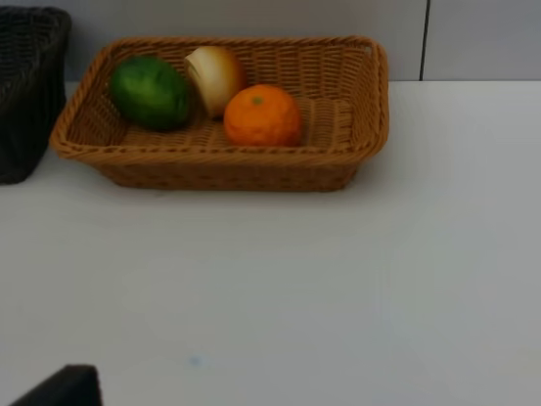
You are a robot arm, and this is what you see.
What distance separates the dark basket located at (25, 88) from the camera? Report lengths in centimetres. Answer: 52.4
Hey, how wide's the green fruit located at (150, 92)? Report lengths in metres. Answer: 0.075
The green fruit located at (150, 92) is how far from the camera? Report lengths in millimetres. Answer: 568
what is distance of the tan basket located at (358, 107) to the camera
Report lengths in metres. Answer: 0.593
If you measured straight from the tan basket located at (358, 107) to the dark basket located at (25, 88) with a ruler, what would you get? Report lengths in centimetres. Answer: 30.7
